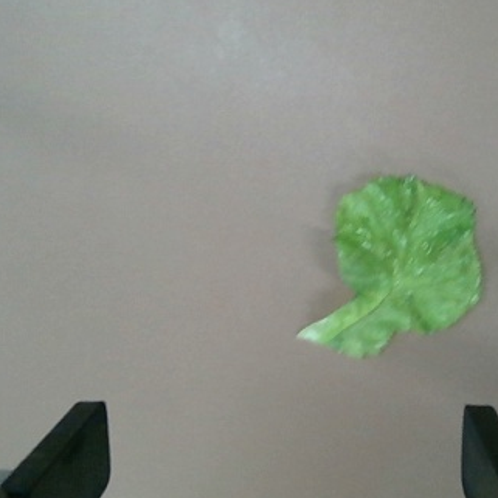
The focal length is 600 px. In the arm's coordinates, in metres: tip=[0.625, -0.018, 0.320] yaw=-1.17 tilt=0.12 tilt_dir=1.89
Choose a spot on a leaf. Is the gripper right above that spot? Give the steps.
Leaf: at (408, 259)
Where the gripper would land: (358, 258)
Offset right in the image ≈ 0.040 m
Offset up in the image ≈ -0.001 m
Image right, in the arm's axes = (cos(yaw), sin(yaw)) = (cos(-1.17), sin(-1.17)) = (0.390, -0.921)
Image up, in the arm's axes = (-sin(yaw), cos(yaw)) = (0.921, 0.390)
Move = offset right × image right + offset up × image up = 0.040 × (0.390, -0.921) + (-0.001) × (0.921, 0.390) = (0.015, -0.037) m
Target = tip + move = (0.625, -0.018) + (0.015, -0.037) = (0.640, -0.055) m
Distance to move = √(0.015² + (-0.037)²) = 0.040 m
Lined up (within 0.02 m)? 0.040 ≥ 0.02, so no
